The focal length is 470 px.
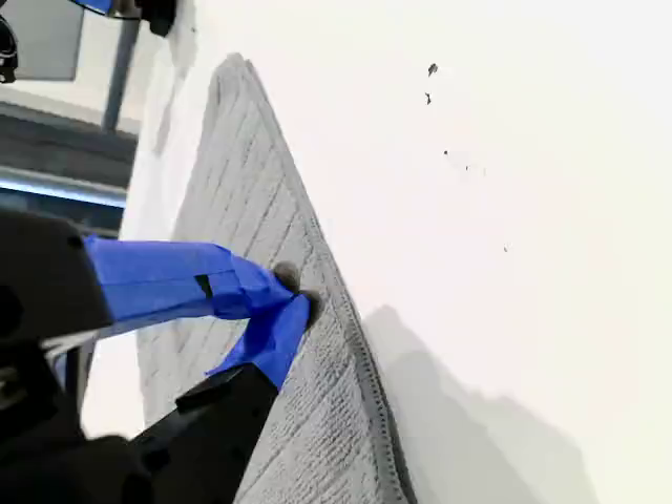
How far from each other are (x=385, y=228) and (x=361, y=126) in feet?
0.142

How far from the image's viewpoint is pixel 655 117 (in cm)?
8.7

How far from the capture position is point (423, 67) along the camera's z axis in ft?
0.476

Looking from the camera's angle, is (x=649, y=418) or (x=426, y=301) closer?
(x=649, y=418)

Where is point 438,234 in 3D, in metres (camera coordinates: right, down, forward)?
(0.027, -0.005, 0.130)

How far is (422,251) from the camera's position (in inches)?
5.31

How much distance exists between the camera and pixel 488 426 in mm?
109

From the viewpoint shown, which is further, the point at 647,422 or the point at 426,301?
the point at 426,301

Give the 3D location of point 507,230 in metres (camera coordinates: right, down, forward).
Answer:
(0.039, -0.005, 0.111)

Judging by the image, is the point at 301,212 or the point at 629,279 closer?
the point at 629,279

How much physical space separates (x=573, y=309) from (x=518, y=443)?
31mm

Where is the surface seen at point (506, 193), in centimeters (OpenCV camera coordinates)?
(4.0, -1.4, 11.3)

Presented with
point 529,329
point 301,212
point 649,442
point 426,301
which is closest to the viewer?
point 649,442

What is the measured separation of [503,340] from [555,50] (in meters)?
0.066

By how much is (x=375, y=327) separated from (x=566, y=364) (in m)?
0.063

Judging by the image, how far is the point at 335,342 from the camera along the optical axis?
6.44 inches

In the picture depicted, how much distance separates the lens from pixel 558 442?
95 millimetres

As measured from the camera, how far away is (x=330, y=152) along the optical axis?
18.8 centimetres

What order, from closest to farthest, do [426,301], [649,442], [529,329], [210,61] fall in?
[649,442]
[529,329]
[426,301]
[210,61]

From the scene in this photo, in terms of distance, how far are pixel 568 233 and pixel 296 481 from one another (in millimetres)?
129

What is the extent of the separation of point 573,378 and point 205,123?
332mm

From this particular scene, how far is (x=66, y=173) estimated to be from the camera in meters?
2.231

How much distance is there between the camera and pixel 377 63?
167mm
